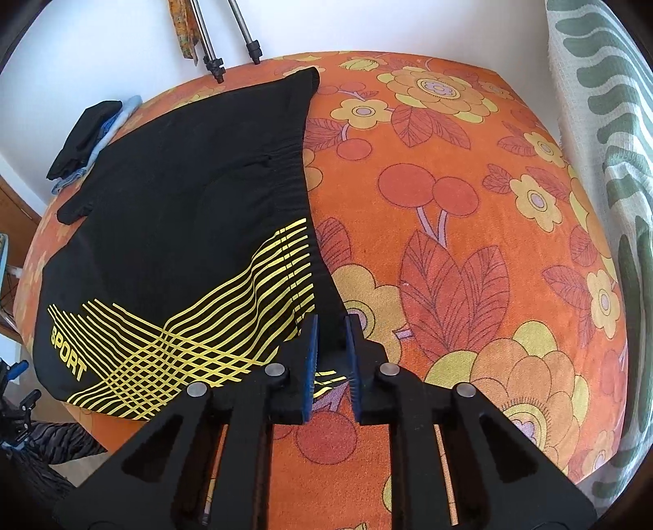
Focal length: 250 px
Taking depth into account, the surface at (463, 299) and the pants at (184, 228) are 20.8 centimeters apart.
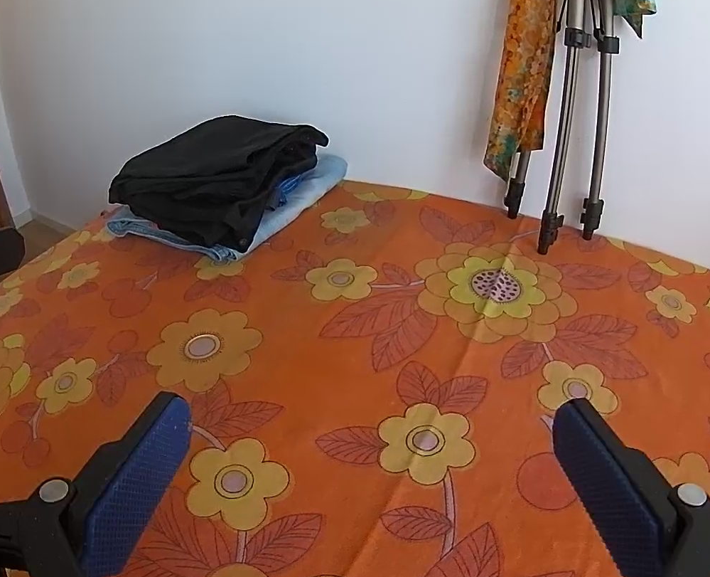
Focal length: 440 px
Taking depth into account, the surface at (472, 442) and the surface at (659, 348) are 21.8 centimeters apart.
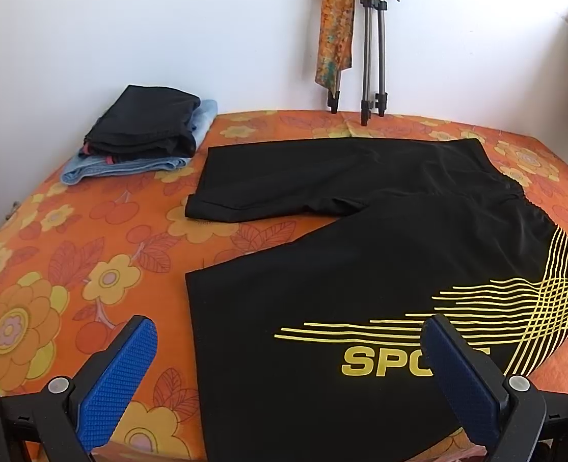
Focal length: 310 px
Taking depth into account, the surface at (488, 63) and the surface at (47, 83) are 106.7 centimeters apart.
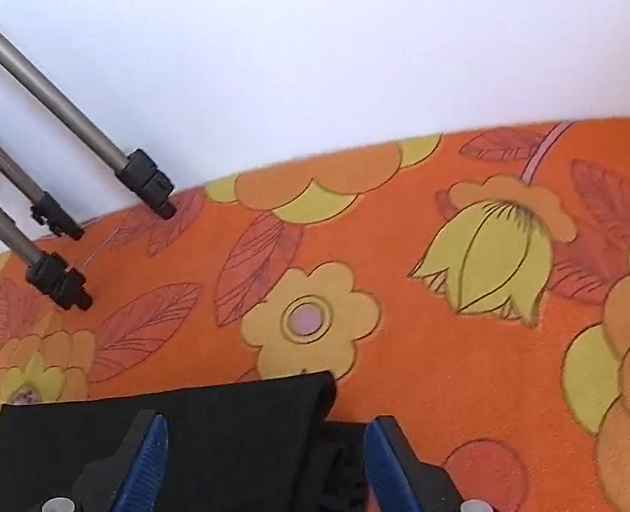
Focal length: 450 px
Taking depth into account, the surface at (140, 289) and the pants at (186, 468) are 14.2 centimeters apart.
